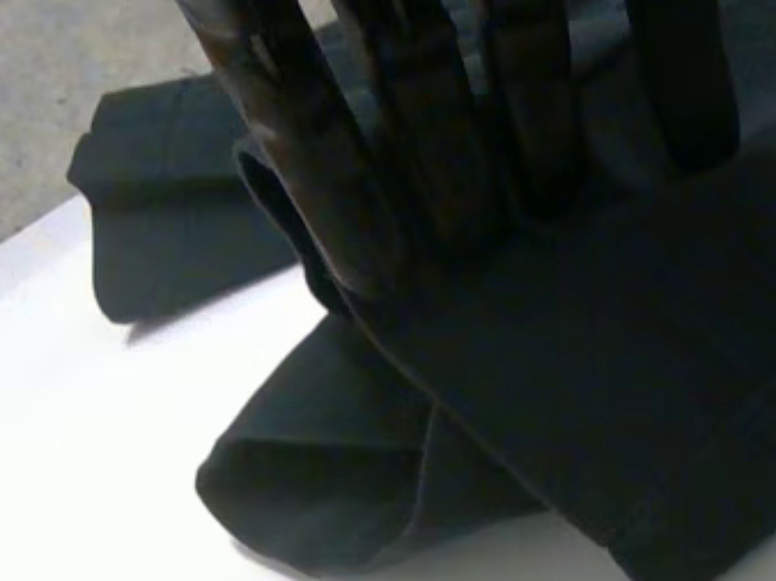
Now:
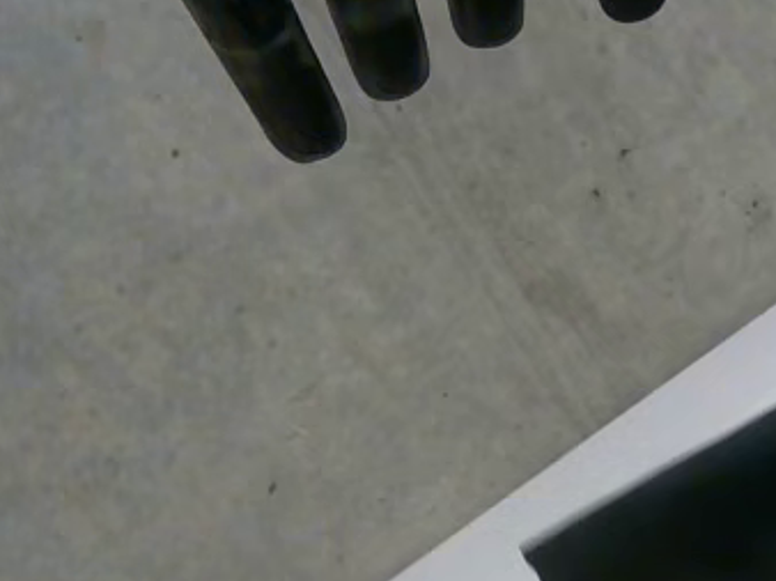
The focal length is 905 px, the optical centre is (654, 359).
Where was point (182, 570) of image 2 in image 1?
out of view
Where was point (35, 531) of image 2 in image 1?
out of view
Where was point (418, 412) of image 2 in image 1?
[95, 1]
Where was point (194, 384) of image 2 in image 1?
out of view
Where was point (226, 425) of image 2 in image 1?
out of view
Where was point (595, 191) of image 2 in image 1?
out of view
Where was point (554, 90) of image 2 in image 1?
out of view
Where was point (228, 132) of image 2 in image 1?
out of view
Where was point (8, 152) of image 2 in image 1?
out of view
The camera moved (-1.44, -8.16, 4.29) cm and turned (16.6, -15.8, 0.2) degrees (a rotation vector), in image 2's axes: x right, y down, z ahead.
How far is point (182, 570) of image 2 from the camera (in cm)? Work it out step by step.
Same point in image 1: out of view, so can't triangulate
Depth by eye ≈ 59.2 cm
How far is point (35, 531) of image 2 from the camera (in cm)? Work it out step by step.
Same point in image 1: out of view, so can't triangulate
Depth by eye ≈ 56.1 cm
